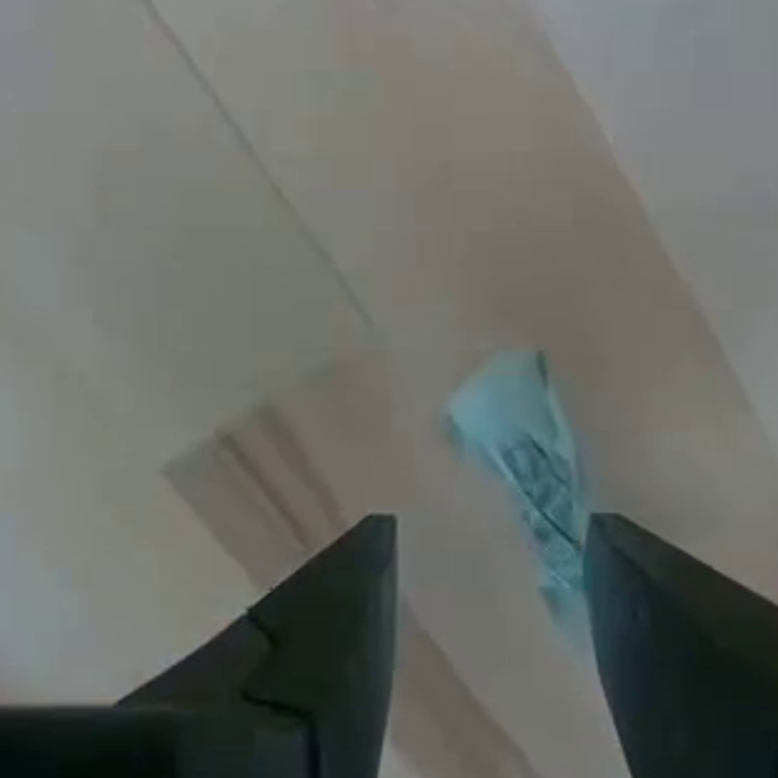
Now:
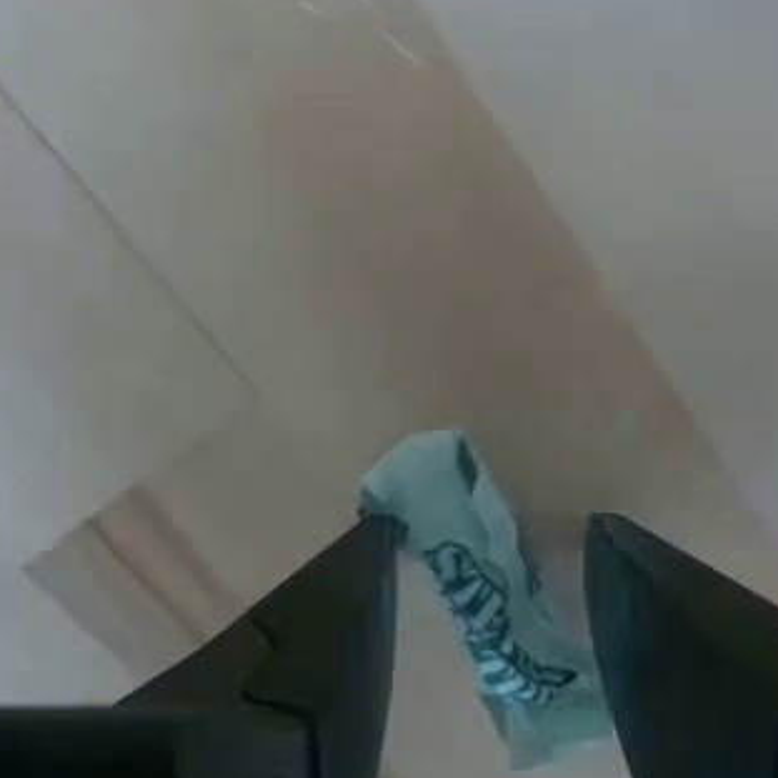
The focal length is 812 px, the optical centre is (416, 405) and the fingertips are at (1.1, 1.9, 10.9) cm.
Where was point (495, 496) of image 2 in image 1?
[559, 405]
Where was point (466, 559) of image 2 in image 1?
[538, 454]
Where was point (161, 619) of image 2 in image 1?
[276, 523]
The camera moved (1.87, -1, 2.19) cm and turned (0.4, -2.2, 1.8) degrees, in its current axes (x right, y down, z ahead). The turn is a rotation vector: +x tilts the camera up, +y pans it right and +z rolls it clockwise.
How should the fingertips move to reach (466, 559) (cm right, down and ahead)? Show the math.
In image 1: (538, 454)
Lens distortion: small
Corrected for the turn = (538, 454) rotated by (-0.4, 2.2, -1.8) degrees = (572, 456)
Disparity in x = 572 − 466 = 106 px
Pixels from centre = 572 − 416 = 156 px
Depth = (focal length × move right − pixels from centre × move ahead) ÷ disparity = (812 × 1.87 − 156 × 2.19) ÷ 106 = (1518.44 − 341.64) ÷ 106 = 1176.8 ÷ 106 = 11.1 cm
Right of the camera = (x − centre x) × depth ÷ focal length = (466 − 416) × 11.1 ÷ 812 = 0.7 cm
Down from the camera = (y − centre y) × depth ÷ focal length = (559 − 405) × 11.1 ÷ 812 = 2.1 cm
From the fingertips = (right, down, depth) − fingertips = (0.7, 2.1, 11.1) − (1.1, 1.9, 10.9) = (-0.4, 0.2, 0.2) cm
Between the fingers? yes
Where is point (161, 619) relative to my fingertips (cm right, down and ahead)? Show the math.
In image 1: (276, 523)
Lens distortion: small
Corrected for the turn = (276, 523) rotated by (-0.4, 2.2, -1.8) degrees = (312, 532)
Disparity in x = 312 − 161 = 151 px
Pixels from centre = 312 − 416 = -104 px
Depth = (focal length × move right − pixels from centre × move ahead) ÷ disparity = (812 × 1.87 − (-104) × 2.19) ÷ 151 = (1518.44 − (-227.76)) ÷ 151 = 1746.2 ÷ 151 = 11.6 cm
Right of the camera = (x − centre x) × depth ÷ focal length = (161 − 416) × 11.6 ÷ 812 = -3.6 cm
Down from the camera = (y − centre y) × depth ÷ focal length = (619 − 405) × 11.6 ÷ 812 = 3.1 cm
From the fingertips = (right, down, depth) − fingertips = (-3.6, 3.1, 11.6) − (1.1, 1.9, 10.9) = (-4.7, 1.2, 0.7) cm
Between the fingers? maybe
